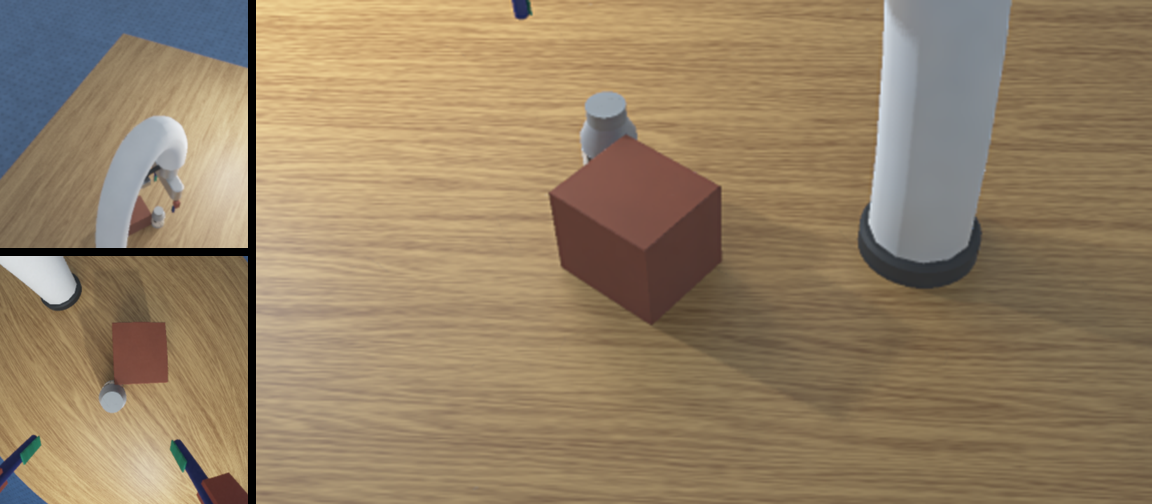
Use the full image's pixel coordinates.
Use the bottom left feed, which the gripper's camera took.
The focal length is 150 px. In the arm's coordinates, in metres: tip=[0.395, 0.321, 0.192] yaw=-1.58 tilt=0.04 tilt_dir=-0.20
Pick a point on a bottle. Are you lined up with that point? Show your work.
Bottle: at (112, 397)
Spot straight below the gripper: (109, 409)
Error right in the picture ≈ 0.005 m
Error up in the picture ≈ 0.017 m
Picture right, in the arm's axes = (cos(yaw), sin(yaw)) = (cos(-1.58), sin(-1.58)) = (-0.009, -1.000)
Picture up, in the arm's axes = (-sin(yaw), cos(yaw)) = (1.000, -0.009)
Move = error right · picture right + error up · picture up = 0.005 · (-0.009, -1.000) + 0.017 · (1.000, -0.009) = (0.017, -0.005) m
New position = tip + move = (0.395, 0.321) + (0.017, -0.005) = (0.412, 0.316) m
Distance to move = √(0.017² + (-0.005)²) = 0.018 m
Lined up (within 0.02 m)? 0.018 < 0.02, so yes
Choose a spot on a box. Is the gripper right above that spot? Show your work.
Box: at (139, 352)
Spot straight below the gripper: (109, 409)
Error right in the picture ≈ 0.042 m
Error up in the picture ≈ 0.078 m
Picture right, in the arm's axes = (cos(yaw), sin(yaw)) = (cos(-1.58), sin(-1.58)) = (-0.009, -1.000)
Picture up, in the arm's axes = (-sin(yaw), cos(yaw)) = (1.000, -0.009)
Move = error right · picture right + error up · picture up = 0.042 · (-0.009, -1.000) + 0.078 · (1.000, -0.009) = (0.078, -0.043) m
New position = tip + move = (0.395, 0.321) + (0.078, -0.043) = (0.473, 0.278) m
Distance to move = √(0.078² + (-0.043)²) = 0.089 m
Lined up (within 0.02 m)? 0.089 ≥ 0.02, so no
